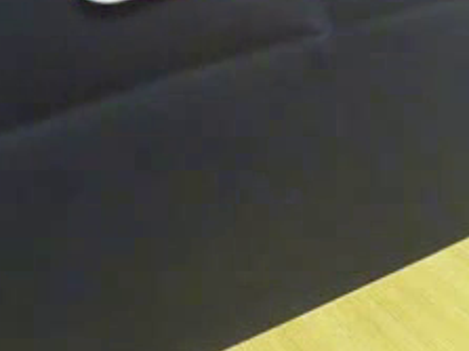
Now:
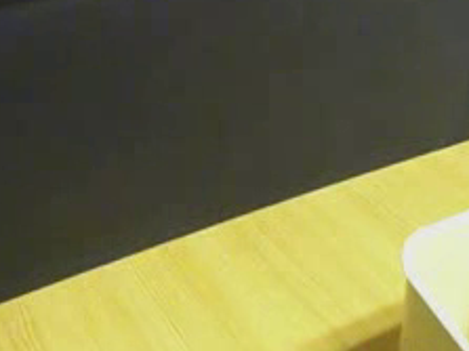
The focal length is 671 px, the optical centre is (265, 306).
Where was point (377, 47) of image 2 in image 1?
out of view
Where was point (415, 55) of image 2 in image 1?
out of view
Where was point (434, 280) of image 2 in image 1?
out of view
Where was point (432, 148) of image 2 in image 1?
out of view
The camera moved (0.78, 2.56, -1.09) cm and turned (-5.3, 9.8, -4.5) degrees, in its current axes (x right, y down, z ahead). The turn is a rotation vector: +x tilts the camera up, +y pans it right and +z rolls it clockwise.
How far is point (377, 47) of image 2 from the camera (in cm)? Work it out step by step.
In image 1: out of view, so can't triangulate
Estimated depth ≈ 63.5 cm
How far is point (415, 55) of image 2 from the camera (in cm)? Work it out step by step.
In image 1: out of view, so can't triangulate
Estimated depth ≈ 66.8 cm
